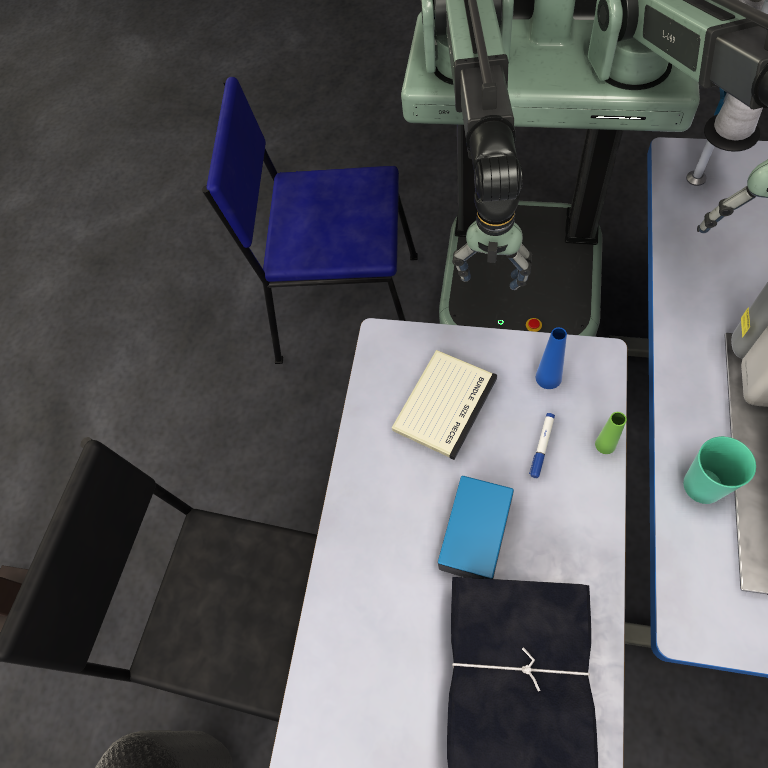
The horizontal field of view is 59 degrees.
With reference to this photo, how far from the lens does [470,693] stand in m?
1.054

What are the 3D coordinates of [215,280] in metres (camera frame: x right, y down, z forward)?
(-0.636, -0.391, 2.564)

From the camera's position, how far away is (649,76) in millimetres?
1336

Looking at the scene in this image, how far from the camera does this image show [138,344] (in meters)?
2.470

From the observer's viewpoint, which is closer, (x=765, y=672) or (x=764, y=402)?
(x=765, y=672)

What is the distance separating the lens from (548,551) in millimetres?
1242

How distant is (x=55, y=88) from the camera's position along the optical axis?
3172 millimetres

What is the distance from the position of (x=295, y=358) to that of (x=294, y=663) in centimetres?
131.6

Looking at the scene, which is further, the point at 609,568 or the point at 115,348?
the point at 115,348

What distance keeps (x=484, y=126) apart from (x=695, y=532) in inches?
31.60

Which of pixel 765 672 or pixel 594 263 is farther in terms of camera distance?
pixel 594 263

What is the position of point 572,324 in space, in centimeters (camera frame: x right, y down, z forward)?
(56.0, -17.7, 201.8)

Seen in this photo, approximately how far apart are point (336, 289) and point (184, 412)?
69.4 cm

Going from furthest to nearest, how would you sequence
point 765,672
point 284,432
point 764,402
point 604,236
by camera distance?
point 604,236 → point 284,432 → point 764,402 → point 765,672

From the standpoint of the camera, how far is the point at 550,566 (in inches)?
48.41

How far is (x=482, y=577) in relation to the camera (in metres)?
1.185

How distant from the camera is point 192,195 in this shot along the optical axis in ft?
9.096

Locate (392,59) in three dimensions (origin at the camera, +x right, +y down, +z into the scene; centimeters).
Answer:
(3.8, -144.0, 301.1)

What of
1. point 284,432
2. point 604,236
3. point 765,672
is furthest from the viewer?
point 604,236

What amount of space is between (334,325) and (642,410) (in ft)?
3.511

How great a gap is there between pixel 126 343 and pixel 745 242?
200.2cm

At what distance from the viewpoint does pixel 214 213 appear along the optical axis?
271.6 centimetres

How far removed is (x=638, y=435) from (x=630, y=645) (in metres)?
0.624
